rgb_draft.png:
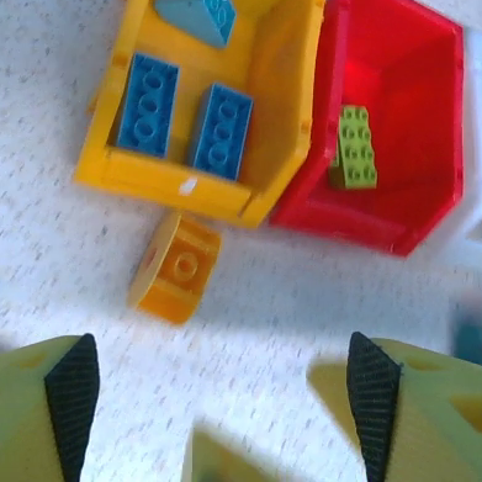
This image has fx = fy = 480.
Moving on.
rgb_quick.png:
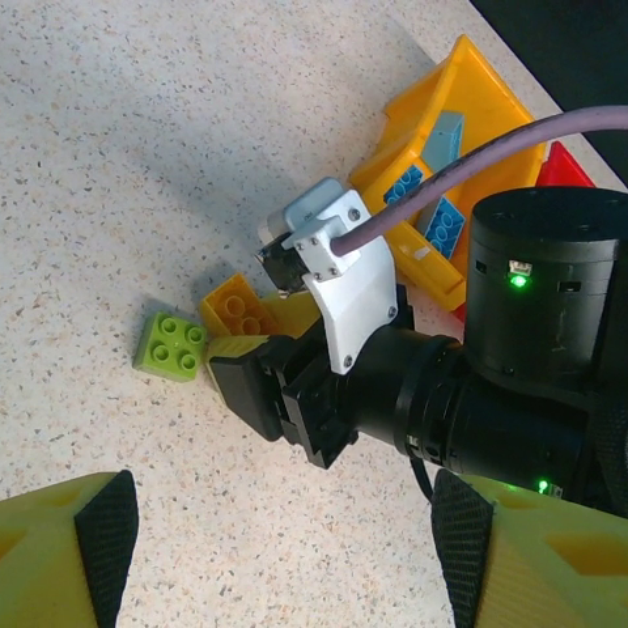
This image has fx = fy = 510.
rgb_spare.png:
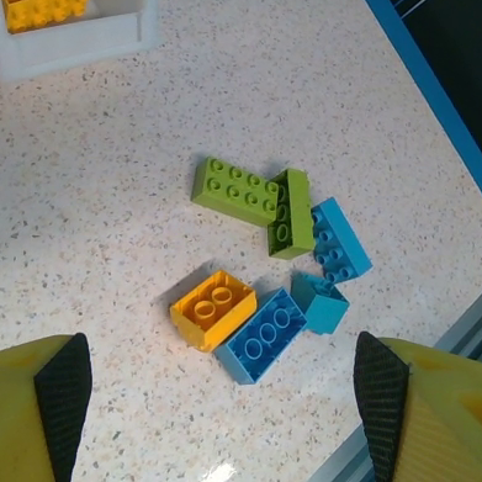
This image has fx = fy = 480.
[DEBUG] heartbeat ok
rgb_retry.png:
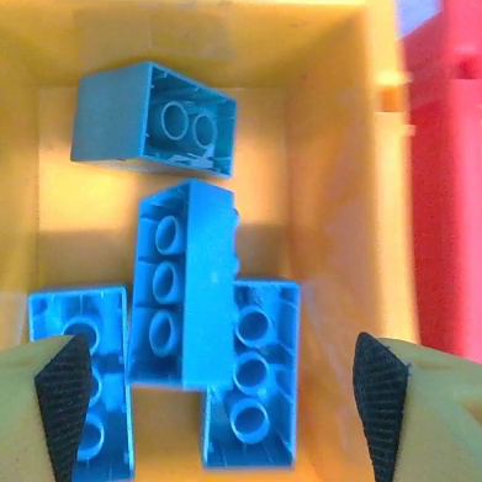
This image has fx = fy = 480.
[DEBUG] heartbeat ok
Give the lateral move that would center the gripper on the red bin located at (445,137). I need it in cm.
Right 5.9 cm.

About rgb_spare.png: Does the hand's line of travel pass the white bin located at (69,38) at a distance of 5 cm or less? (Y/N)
N.

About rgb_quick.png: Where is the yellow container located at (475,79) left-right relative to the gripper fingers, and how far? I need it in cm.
Right 15.2 cm.

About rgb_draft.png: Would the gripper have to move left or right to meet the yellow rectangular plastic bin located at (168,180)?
Left.

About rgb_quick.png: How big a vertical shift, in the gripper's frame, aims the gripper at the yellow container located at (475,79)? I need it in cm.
Up 5.6 cm.

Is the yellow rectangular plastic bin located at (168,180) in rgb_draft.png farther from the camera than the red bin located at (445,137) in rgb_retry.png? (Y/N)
Y.

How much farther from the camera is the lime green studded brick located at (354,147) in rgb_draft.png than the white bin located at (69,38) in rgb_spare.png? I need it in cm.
5.7 cm.

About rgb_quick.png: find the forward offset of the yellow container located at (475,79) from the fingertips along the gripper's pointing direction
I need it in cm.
Approximately 38.9 cm.

